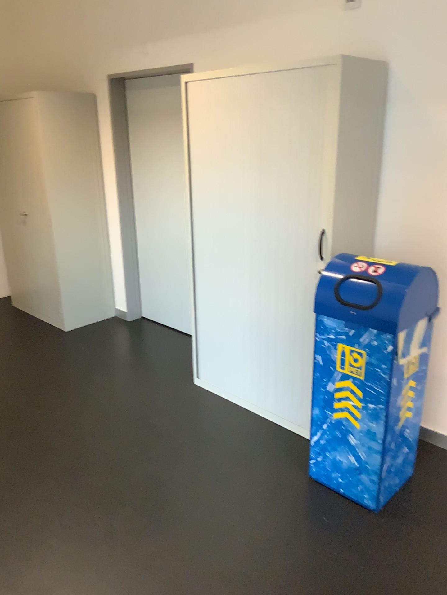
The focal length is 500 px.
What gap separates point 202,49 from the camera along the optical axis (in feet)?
10.3

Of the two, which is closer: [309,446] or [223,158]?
[309,446]

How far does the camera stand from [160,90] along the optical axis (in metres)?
3.69

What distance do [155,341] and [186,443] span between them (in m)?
1.43

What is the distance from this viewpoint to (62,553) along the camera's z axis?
1961mm

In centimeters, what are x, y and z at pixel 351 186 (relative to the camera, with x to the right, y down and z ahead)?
(60, -49, 231)

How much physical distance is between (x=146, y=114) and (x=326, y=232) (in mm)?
2189

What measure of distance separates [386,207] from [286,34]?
1092mm

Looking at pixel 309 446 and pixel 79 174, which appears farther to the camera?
pixel 79 174

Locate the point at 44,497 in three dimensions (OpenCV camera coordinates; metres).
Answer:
(-0.82, 0.95, 2.27)

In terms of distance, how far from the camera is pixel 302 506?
7.24ft

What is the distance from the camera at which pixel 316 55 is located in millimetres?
2549

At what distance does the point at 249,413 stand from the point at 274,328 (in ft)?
1.95

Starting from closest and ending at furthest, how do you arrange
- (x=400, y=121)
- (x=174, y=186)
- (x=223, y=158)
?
(x=400, y=121) → (x=223, y=158) → (x=174, y=186)

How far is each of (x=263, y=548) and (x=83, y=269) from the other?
288cm

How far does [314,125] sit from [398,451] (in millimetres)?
1484

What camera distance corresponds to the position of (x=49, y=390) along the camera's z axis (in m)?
3.22

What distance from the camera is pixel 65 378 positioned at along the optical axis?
337 cm

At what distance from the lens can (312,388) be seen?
2373 mm

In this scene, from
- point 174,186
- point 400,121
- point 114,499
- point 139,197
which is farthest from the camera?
point 139,197

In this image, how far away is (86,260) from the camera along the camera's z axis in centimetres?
422

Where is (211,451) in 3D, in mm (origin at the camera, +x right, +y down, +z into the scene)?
(-56, 842, 2604)
